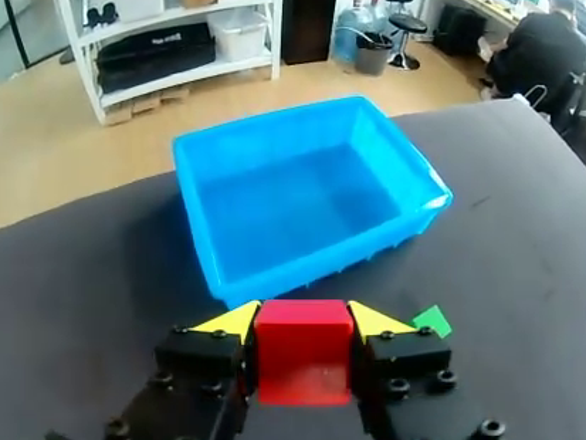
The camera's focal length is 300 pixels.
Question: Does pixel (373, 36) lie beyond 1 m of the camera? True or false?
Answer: true

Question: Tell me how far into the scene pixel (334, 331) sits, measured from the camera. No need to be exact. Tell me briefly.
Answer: It's 0.1 m away.

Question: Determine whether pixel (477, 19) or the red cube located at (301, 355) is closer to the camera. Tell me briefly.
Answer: That's the red cube located at (301, 355).

